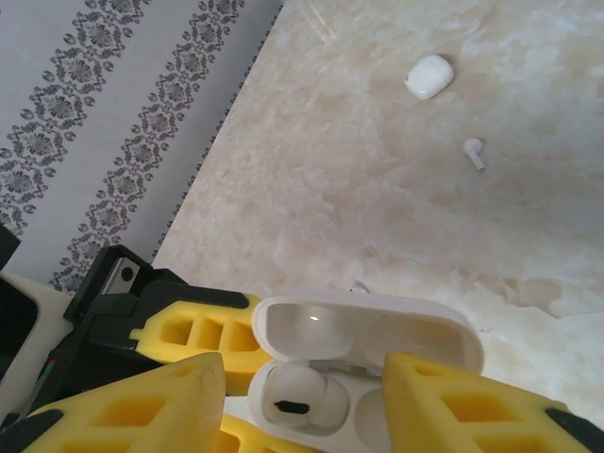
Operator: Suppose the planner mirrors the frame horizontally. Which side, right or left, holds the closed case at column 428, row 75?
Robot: left
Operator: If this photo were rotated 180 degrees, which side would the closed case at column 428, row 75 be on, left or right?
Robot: left
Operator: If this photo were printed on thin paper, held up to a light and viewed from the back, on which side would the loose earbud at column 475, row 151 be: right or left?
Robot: left
